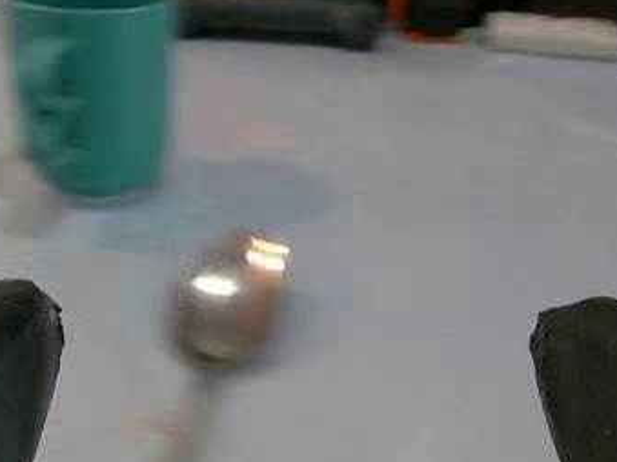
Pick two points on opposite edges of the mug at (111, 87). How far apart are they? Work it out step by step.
Actual size ≈ 6.9 cm
Opposite edges: (17, 87), (170, 87)
Apparent size = 170 − 17 = 153 px
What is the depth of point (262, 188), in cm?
38.9
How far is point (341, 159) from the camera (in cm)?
43.1
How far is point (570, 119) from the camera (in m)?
0.513
